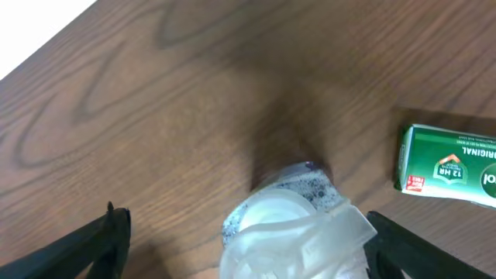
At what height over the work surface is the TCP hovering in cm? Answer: About 15.3cm
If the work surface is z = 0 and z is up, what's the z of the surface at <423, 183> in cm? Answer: About 2.9cm
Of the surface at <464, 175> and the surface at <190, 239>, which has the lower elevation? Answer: The surface at <190, 239>
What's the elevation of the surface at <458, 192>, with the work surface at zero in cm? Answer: About 2.9cm
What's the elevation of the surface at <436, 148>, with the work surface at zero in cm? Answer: About 2.8cm
